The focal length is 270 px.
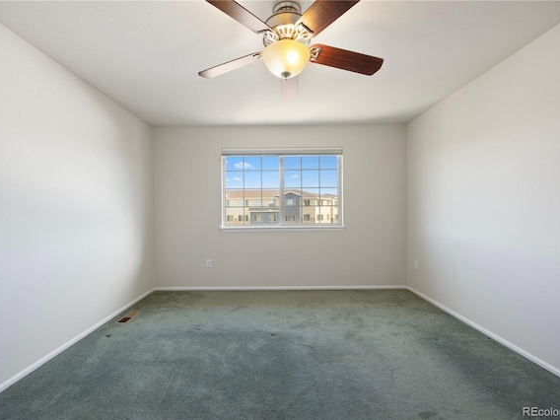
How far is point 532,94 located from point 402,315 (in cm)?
225

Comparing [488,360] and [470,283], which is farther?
[470,283]

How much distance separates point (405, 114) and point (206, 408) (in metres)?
3.70

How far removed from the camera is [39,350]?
6.45ft

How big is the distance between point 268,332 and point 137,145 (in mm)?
2792

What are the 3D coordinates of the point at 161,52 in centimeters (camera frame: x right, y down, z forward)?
(-91, -120, 204)

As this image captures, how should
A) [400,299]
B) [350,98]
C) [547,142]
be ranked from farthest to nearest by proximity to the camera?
[400,299], [350,98], [547,142]

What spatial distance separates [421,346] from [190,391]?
1.83 metres

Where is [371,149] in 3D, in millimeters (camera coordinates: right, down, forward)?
(1300, -867, 3950)

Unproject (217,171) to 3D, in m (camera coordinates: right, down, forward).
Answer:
(-0.90, -0.56, 3.89)

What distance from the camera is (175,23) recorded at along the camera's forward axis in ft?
5.71

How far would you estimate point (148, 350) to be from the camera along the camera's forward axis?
220 cm

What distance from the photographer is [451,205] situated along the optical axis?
119 inches

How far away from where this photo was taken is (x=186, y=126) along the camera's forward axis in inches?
152

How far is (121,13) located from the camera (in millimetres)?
1642

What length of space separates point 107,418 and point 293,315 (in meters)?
1.86

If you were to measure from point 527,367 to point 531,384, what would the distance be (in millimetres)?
231

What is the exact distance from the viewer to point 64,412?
151 centimetres

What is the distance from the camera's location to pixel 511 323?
227cm

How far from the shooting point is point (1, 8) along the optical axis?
5.18 feet

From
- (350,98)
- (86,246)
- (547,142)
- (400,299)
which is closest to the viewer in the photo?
(547,142)

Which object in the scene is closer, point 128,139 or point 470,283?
point 470,283

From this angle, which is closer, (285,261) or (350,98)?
(350,98)
